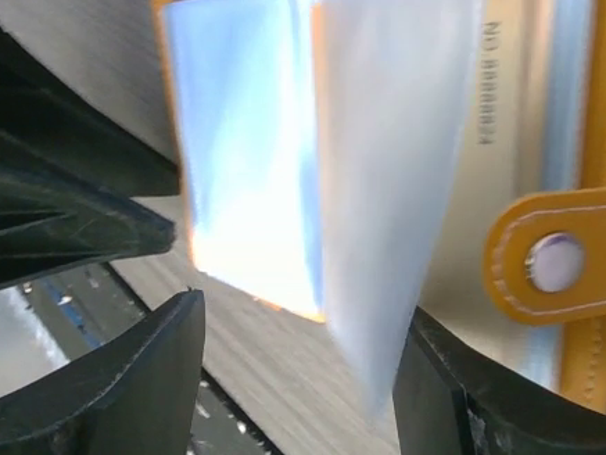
lateral offset of the pale card located at <501, 86> from the gripper fingers, in cm? No need to be exact. Digits only. Use signs: + is right. +4
Advance the TCP 3.7 centimeters along its approach direction: would it remain short of the pale card located at <501, 86>? Return a boolean. False
How far back from the lens is the snap strap located at <598, 260>, in cm? No need to be exact. Digits only. 9
